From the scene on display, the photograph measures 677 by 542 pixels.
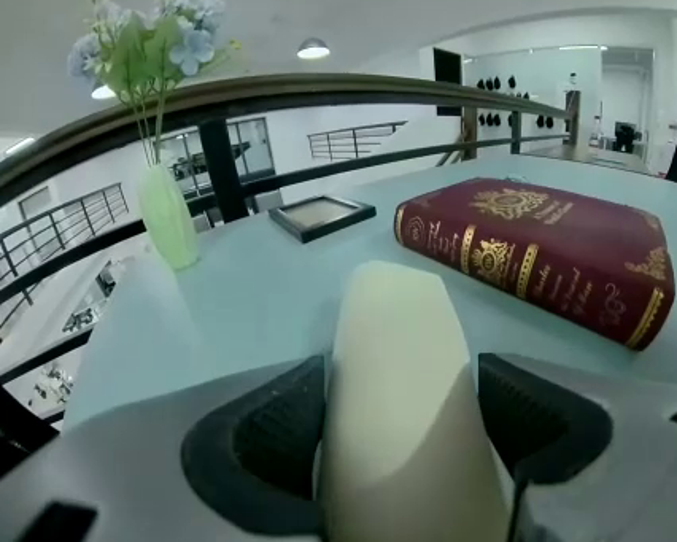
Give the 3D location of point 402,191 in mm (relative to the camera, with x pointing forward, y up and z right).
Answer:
(425, 151, 119)

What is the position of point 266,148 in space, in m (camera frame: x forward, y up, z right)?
(6.061, 3.225, -2.064)

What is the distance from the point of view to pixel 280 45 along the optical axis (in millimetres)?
3303

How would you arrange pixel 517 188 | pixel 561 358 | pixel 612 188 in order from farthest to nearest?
pixel 612 188, pixel 517 188, pixel 561 358

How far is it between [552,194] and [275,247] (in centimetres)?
32.6

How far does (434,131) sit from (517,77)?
99.68 inches

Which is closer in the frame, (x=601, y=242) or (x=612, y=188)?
(x=601, y=242)

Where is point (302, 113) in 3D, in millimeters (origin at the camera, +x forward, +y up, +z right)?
(5904, 4271, -1159)

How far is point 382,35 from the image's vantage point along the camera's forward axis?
265.4 centimetres

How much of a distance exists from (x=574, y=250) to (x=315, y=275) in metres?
0.20

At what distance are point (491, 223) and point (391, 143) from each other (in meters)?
2.45

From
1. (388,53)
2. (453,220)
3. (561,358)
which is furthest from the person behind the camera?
(388,53)

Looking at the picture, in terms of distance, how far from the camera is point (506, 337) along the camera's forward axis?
4.60 inches

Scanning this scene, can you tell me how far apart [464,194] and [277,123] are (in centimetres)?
702.9

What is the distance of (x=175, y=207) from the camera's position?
0.845 ft

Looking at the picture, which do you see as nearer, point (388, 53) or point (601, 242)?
point (601, 242)

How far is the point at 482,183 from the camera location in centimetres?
24.2

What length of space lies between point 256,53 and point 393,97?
4.88 m

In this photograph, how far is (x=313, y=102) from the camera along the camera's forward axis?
0.49 meters

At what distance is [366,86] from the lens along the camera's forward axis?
1.673 feet

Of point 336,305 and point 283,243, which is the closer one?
point 336,305

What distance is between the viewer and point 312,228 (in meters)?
0.30

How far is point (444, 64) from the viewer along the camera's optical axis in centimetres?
290.8
